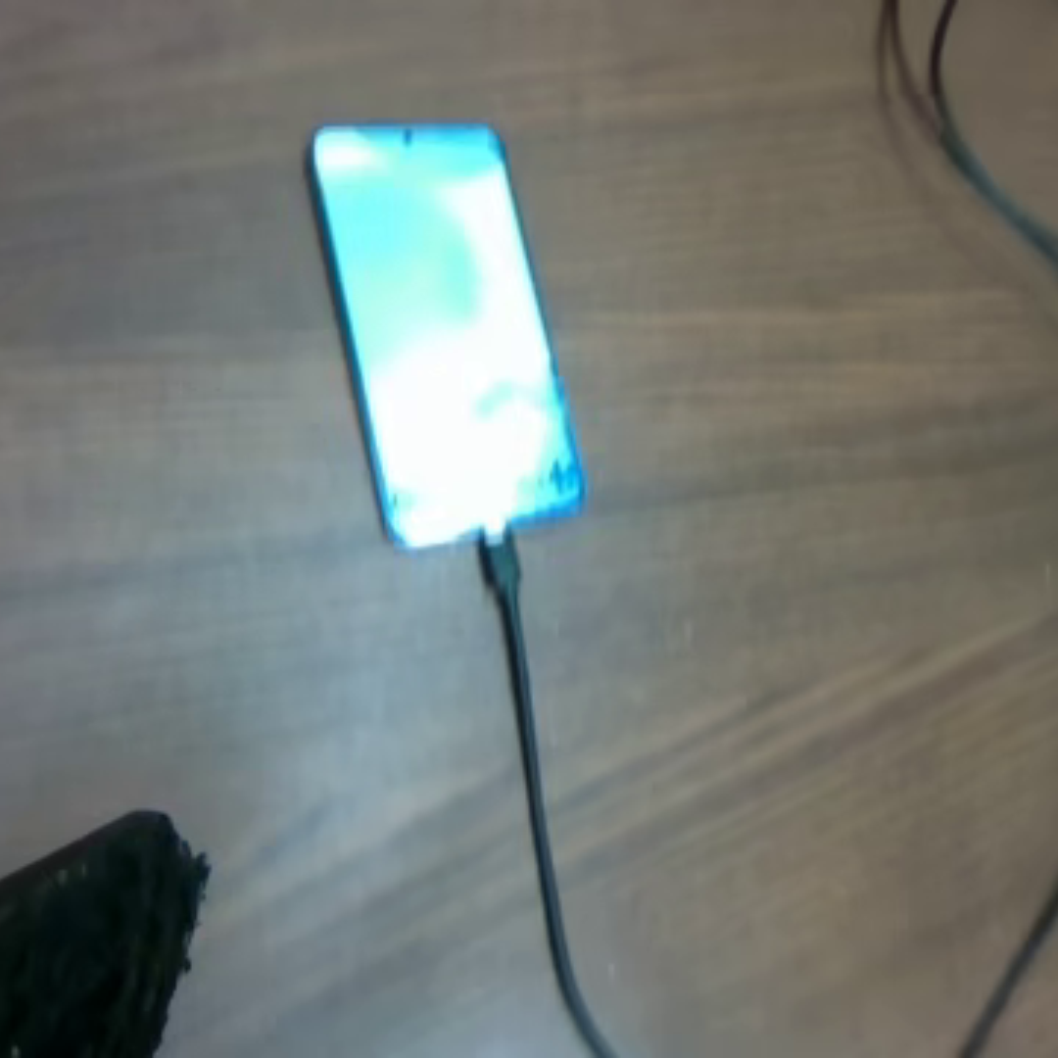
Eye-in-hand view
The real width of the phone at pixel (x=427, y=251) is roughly 7.5 centimeters.
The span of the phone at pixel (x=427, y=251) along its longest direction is 16.3 centimeters.
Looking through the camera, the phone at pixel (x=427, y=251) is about 36.4 centimeters away.
